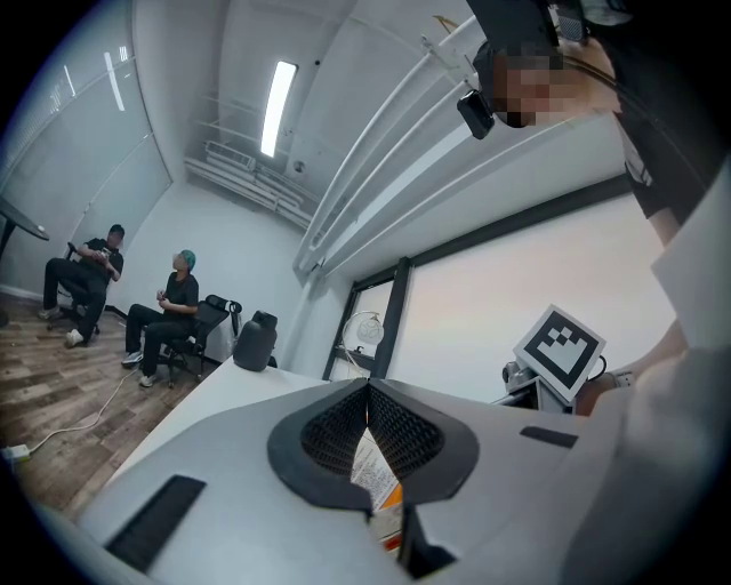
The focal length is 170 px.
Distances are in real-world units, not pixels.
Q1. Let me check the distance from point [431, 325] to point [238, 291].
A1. ~2.798 m

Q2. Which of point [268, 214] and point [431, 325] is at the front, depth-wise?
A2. Point [431, 325]

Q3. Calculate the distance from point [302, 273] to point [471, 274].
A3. ~2.796 m

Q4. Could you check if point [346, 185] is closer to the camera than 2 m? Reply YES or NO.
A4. YES

